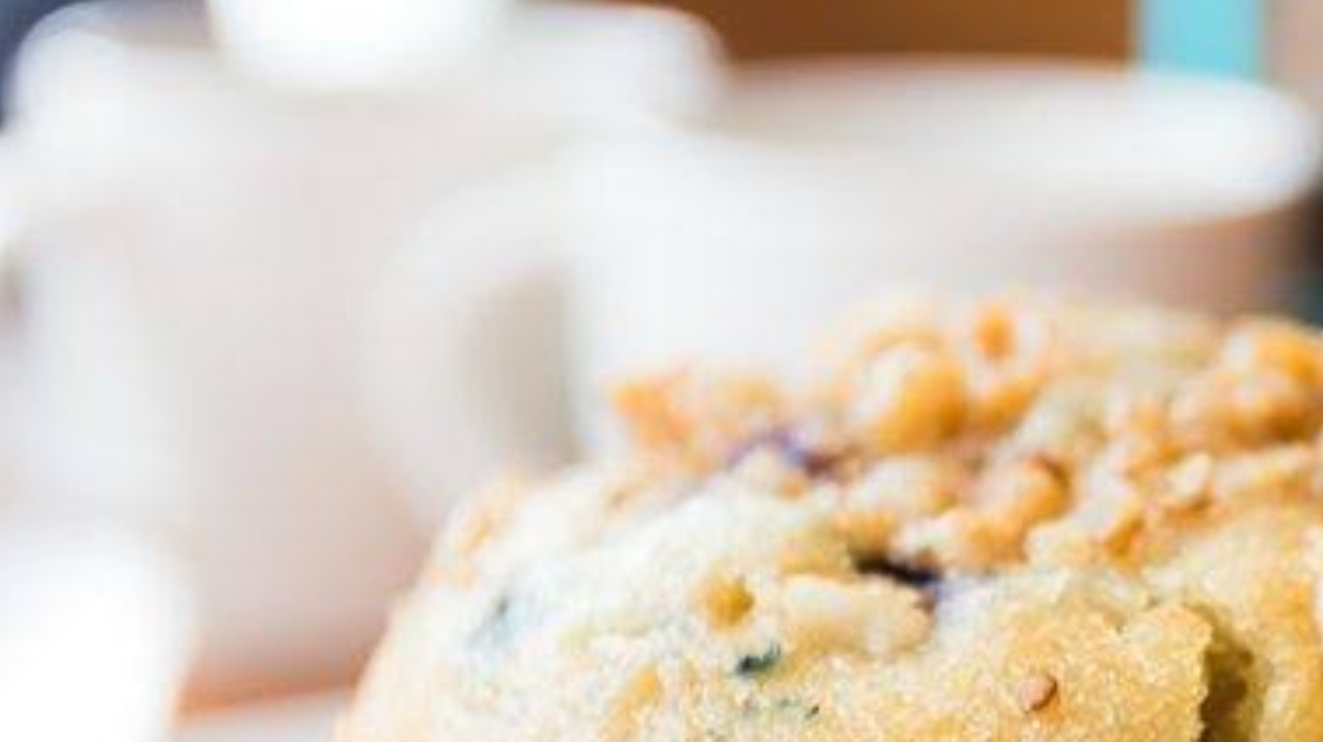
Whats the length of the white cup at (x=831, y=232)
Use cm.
8.9 centimeters
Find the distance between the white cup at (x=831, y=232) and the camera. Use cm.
45.3 centimeters
